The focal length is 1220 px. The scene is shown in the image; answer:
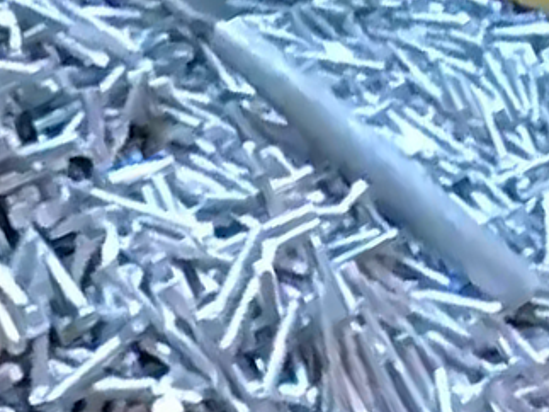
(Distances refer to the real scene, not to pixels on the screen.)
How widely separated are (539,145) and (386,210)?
175mm

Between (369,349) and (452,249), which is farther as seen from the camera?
(452,249)

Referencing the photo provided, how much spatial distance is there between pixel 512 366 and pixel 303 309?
12.0 cm

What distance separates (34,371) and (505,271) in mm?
226

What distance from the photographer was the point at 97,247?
1.520 ft

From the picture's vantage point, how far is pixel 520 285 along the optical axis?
554 mm

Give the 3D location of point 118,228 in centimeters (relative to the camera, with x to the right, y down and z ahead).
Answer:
(-5.9, 0.9, 46.7)

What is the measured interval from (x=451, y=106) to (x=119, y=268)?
0.30 m

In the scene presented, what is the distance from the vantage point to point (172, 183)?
507 millimetres

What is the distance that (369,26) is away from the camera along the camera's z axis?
0.77m

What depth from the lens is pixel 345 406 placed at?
1.514 feet

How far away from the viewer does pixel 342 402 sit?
0.46 meters

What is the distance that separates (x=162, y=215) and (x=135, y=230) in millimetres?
19

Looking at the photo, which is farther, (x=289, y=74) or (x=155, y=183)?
(x=289, y=74)

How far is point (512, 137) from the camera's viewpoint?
2.307ft

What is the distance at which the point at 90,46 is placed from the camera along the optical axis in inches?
20.79

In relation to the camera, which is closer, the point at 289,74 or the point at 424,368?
the point at 424,368

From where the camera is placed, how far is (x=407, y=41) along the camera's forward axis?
29.88 inches

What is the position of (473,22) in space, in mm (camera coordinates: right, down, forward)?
(127, -116, 786)

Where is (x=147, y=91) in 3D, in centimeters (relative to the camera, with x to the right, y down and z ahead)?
(-5.3, -4.7, 51.6)
